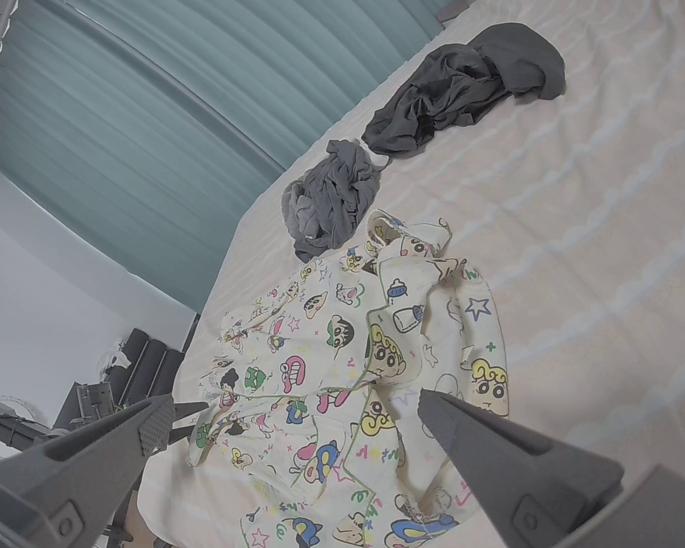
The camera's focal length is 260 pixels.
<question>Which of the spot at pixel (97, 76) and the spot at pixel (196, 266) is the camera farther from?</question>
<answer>the spot at pixel (196, 266)</answer>
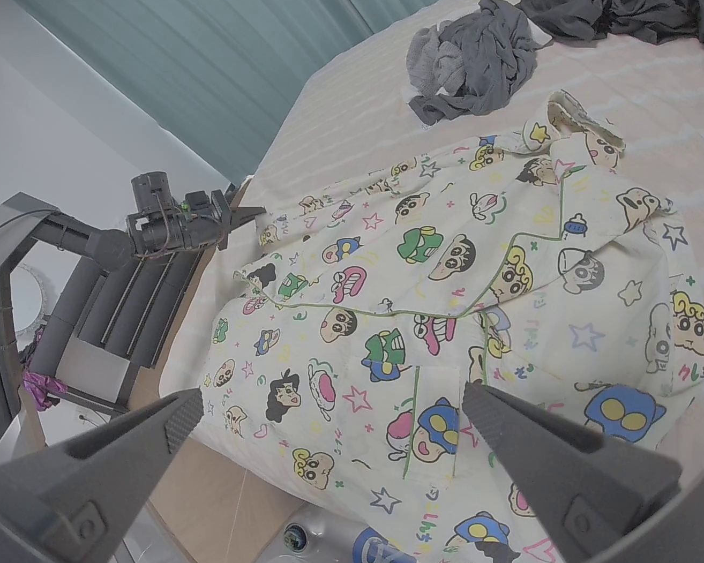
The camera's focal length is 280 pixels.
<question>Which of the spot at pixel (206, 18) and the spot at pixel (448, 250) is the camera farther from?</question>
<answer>the spot at pixel (206, 18)</answer>
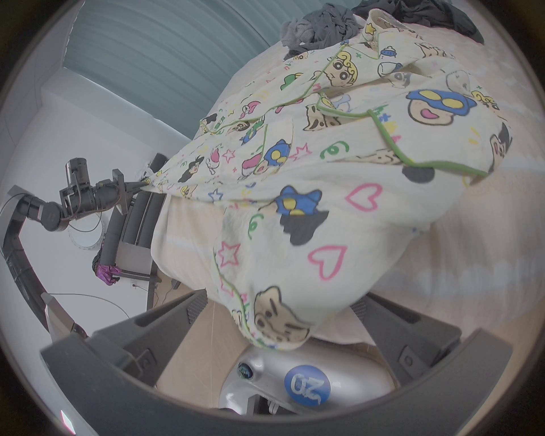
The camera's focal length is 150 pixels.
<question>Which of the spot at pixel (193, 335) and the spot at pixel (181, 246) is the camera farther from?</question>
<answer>the spot at pixel (193, 335)</answer>
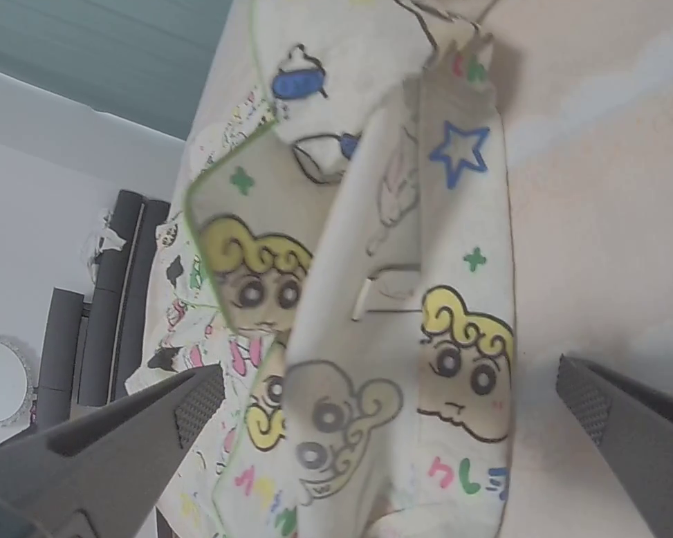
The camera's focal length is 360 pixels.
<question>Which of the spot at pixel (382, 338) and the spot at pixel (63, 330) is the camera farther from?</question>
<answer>the spot at pixel (63, 330)</answer>
